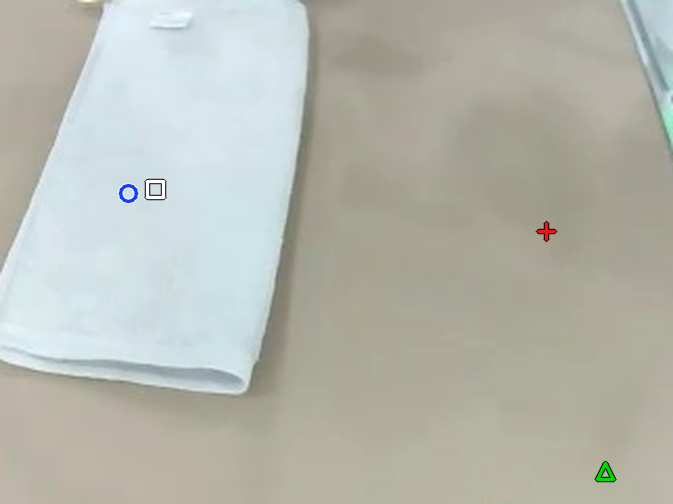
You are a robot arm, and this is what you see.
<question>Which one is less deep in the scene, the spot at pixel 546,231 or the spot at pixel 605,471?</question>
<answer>the spot at pixel 605,471</answer>
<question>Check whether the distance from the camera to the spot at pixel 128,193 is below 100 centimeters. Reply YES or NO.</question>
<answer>YES</answer>
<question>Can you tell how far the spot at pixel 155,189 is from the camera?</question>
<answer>51.1 centimeters</answer>
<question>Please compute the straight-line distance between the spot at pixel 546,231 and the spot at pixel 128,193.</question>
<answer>29.7 centimeters</answer>
